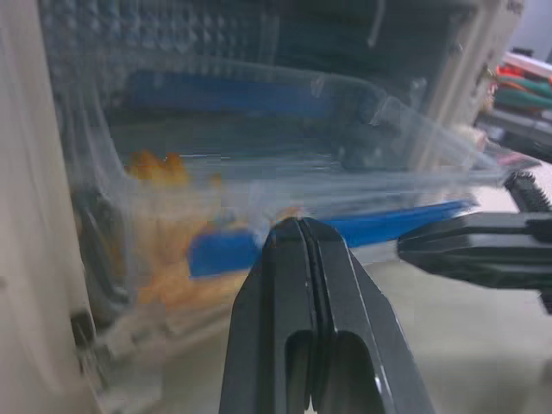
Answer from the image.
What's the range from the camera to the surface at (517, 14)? That's 20.9 cm.
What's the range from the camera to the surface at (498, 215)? That's 15.4 cm.
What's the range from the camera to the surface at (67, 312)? That's 12.6 cm.
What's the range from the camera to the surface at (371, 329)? That's 6.0 cm.
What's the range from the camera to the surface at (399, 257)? That's 14.7 cm.
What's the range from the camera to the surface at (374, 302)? That's 6.5 cm.
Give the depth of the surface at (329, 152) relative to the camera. Around 30.4 cm.
